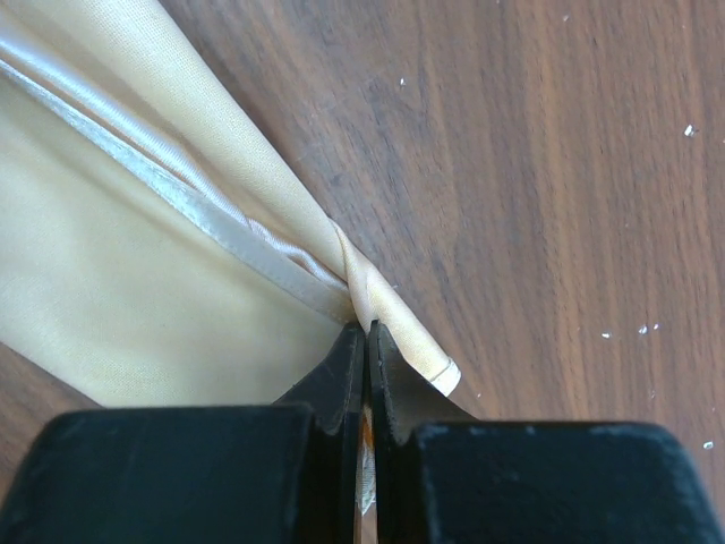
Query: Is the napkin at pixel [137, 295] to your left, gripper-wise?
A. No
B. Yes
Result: B. Yes
